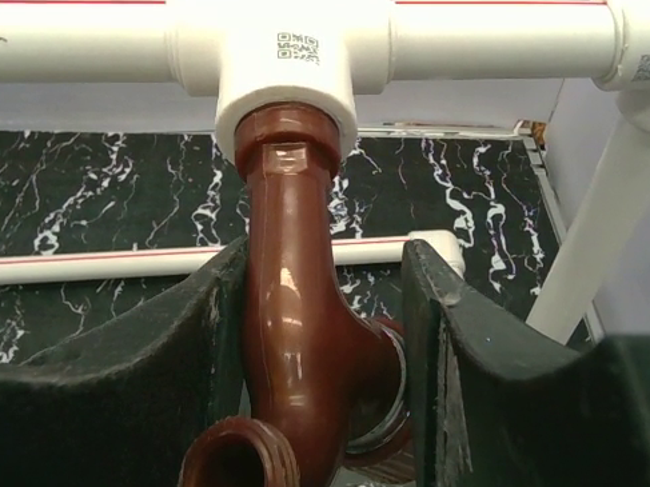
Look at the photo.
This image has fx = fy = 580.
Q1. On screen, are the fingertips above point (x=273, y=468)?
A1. Yes.

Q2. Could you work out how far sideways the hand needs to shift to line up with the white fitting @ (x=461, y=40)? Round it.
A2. Should be 4 cm right.

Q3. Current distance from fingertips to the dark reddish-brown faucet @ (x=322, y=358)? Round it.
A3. roughly 4 cm

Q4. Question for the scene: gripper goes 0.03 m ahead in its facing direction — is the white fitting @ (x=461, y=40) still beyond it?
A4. Yes.

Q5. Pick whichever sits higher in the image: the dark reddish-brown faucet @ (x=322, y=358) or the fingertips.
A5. The fingertips are higher in the image.

